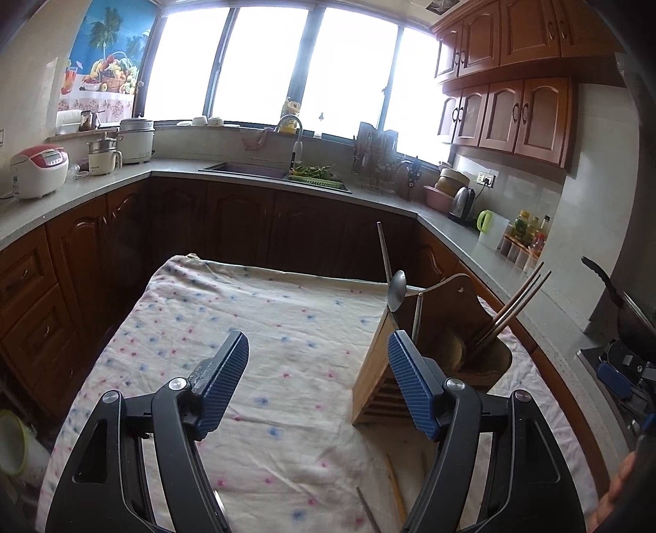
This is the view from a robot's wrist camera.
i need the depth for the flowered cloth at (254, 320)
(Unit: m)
0.384
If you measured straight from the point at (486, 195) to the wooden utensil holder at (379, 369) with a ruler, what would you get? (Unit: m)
1.634
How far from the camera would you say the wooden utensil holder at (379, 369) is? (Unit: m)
0.220
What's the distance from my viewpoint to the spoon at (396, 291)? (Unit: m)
0.212
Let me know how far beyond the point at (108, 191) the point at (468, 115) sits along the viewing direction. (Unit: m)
0.340
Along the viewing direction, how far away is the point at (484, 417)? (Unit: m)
0.060
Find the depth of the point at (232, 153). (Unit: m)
1.547
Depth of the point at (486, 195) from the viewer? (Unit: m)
1.327
